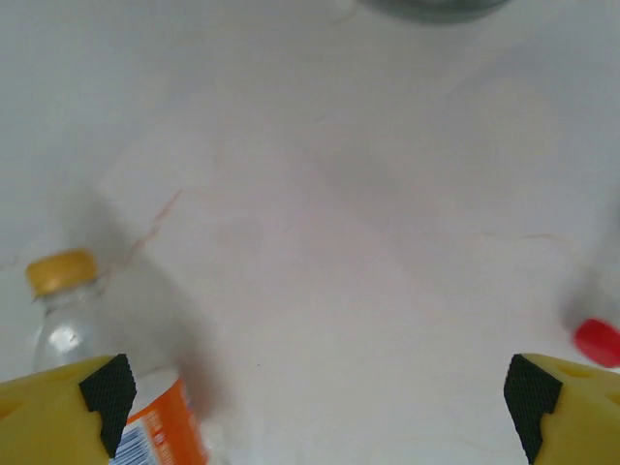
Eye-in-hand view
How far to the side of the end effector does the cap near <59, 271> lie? 13.3 cm to the left
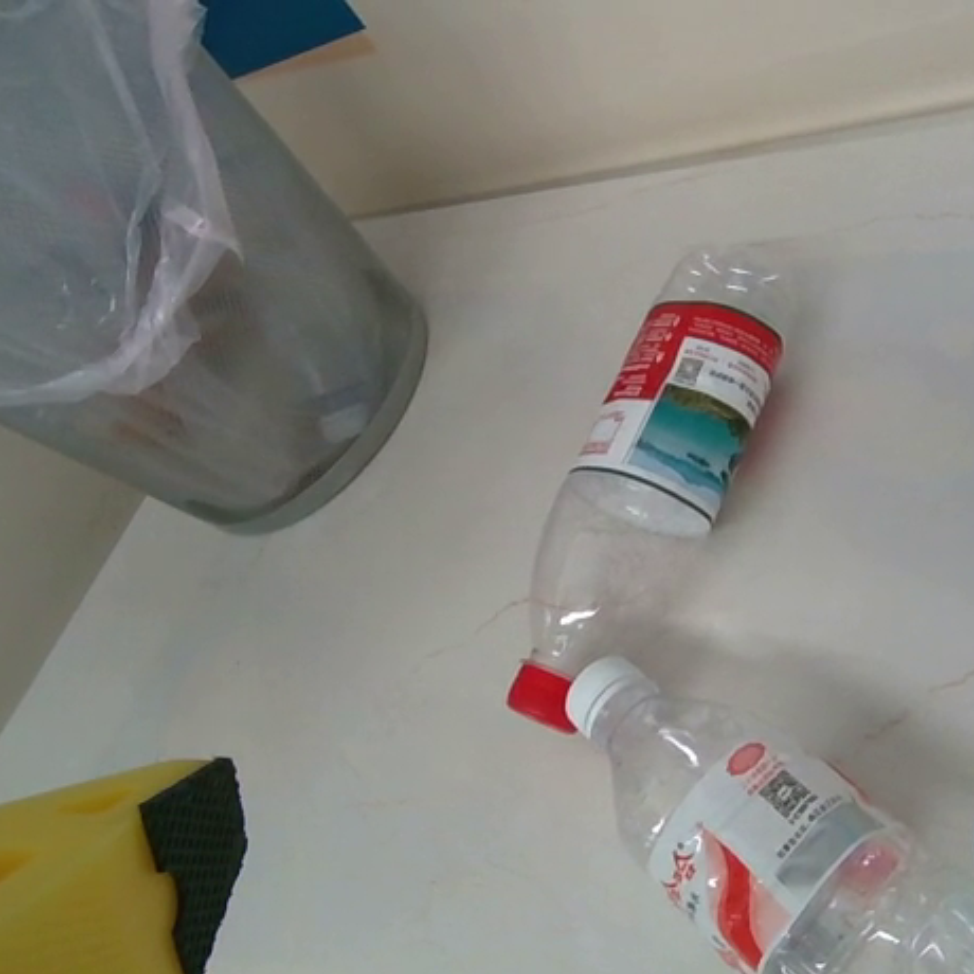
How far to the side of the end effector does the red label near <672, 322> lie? 2.8 cm to the right
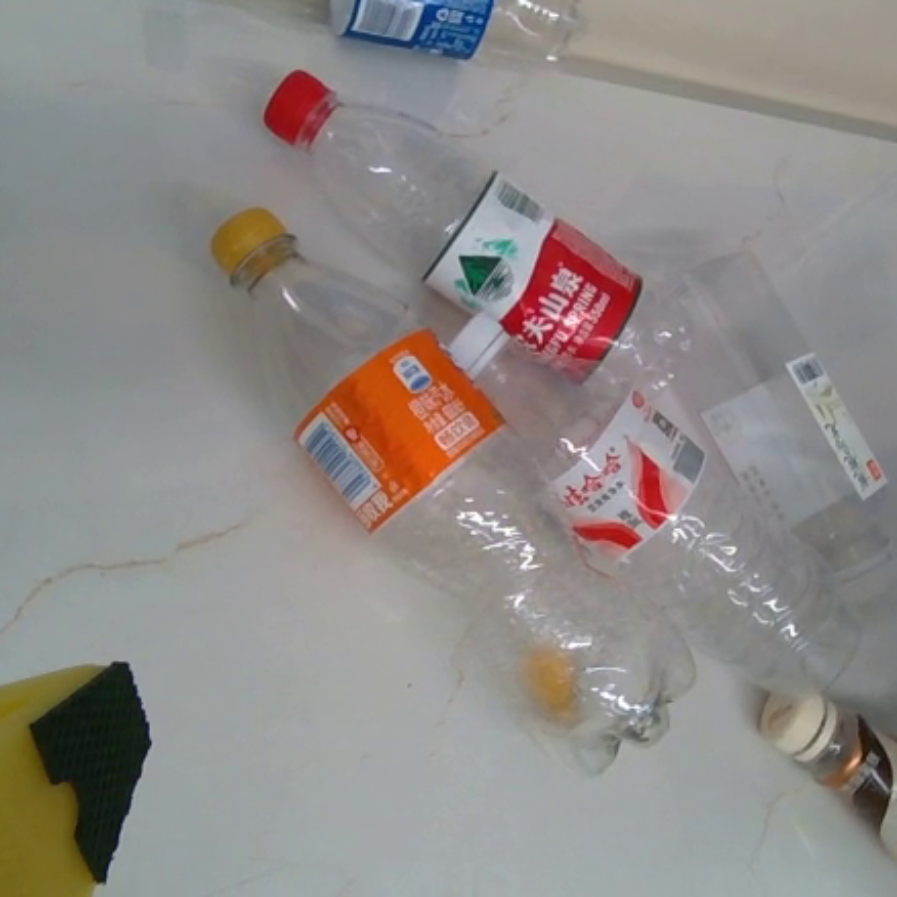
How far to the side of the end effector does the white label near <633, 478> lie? 4.5 cm to the right
